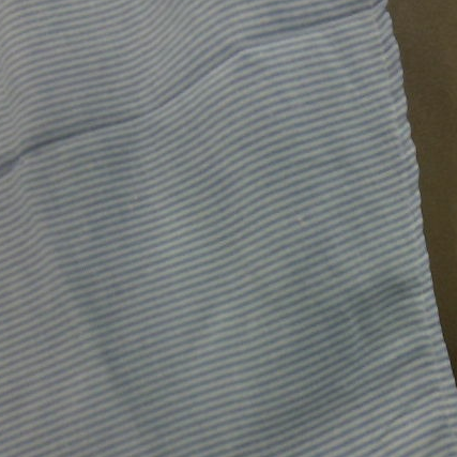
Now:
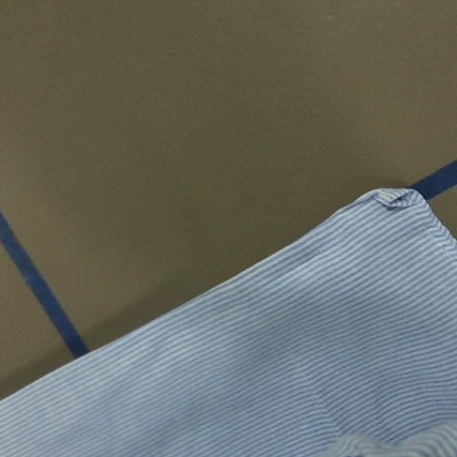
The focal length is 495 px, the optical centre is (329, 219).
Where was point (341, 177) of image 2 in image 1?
out of view
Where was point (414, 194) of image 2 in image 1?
out of view
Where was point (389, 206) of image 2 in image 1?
out of view
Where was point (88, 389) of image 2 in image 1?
out of view
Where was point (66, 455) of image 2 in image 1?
out of view
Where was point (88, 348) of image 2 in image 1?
out of view
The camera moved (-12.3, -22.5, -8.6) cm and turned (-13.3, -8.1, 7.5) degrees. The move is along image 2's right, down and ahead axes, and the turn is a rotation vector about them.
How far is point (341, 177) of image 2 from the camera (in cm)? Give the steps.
Match in image 1: out of view, so can't triangulate
Estimated depth ~ 22.6 cm
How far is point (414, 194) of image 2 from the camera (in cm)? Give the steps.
Match in image 1: out of view, so can't triangulate
Estimated depth ~ 21.9 cm
